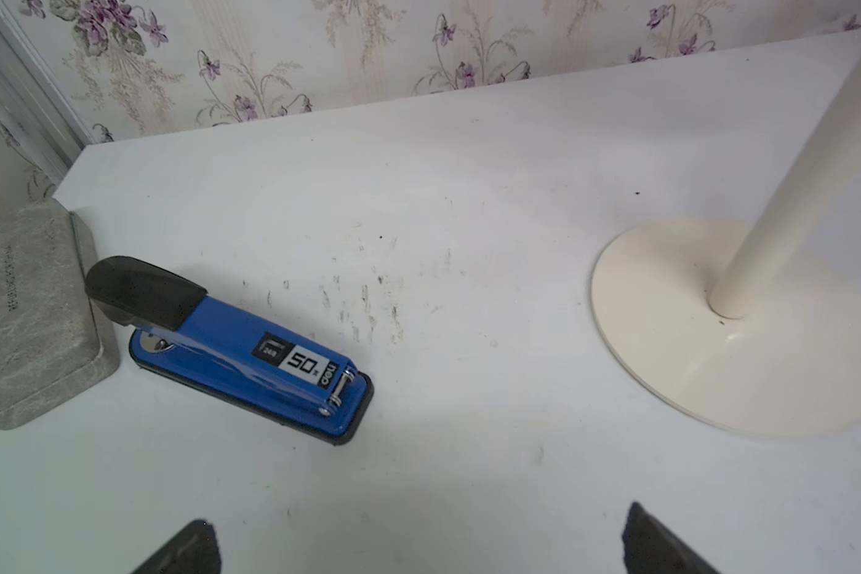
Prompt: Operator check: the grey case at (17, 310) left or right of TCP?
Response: left

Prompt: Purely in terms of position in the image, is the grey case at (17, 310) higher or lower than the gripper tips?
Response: higher

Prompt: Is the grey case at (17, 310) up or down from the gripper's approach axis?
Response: down

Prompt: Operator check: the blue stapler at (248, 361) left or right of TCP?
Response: left

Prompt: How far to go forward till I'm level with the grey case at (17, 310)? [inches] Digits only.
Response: 5.8

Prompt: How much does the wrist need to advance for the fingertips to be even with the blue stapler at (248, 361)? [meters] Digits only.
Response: 0.095

